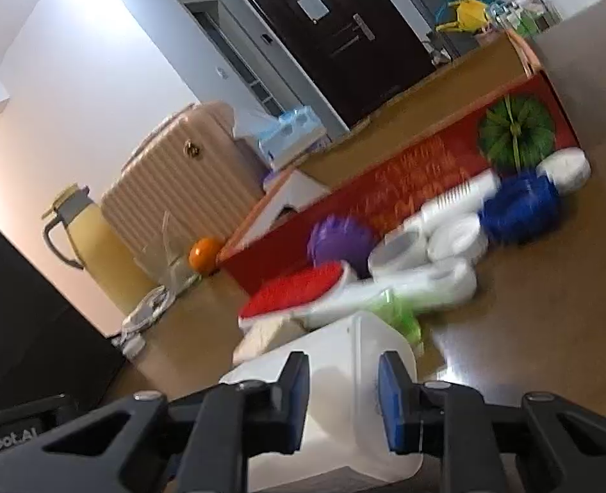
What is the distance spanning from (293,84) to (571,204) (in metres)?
4.584

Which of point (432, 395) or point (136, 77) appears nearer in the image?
point (432, 395)

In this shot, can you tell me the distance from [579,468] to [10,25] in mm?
3934

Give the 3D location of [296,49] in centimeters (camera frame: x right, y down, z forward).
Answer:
(-9.8, -209.5, 477.3)

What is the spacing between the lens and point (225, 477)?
0.063 meters

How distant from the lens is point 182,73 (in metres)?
2.963

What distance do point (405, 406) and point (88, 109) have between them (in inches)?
141.00

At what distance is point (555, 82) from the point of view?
443 mm

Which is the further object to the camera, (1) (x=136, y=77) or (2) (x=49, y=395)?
(1) (x=136, y=77)

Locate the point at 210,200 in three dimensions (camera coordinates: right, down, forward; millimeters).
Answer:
(-160, -78, 809)

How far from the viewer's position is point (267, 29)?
4.709 metres

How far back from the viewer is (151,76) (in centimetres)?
293.0

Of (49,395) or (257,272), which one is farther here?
(49,395)

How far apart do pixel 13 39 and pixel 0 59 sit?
231 millimetres

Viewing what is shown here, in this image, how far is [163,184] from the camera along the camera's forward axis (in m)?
0.810

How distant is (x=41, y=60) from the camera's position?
3039 mm

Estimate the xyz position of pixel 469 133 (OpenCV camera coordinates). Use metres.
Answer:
(0.116, -0.080, 0.314)

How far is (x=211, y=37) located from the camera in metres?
3.686

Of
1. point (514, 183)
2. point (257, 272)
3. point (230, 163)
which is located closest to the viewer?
point (514, 183)

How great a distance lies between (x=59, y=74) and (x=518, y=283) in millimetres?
3667

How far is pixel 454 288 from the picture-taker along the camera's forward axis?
258 mm

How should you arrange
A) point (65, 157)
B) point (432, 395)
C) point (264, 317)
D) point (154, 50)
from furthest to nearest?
1. point (65, 157)
2. point (154, 50)
3. point (264, 317)
4. point (432, 395)

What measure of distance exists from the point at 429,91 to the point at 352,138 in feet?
0.377
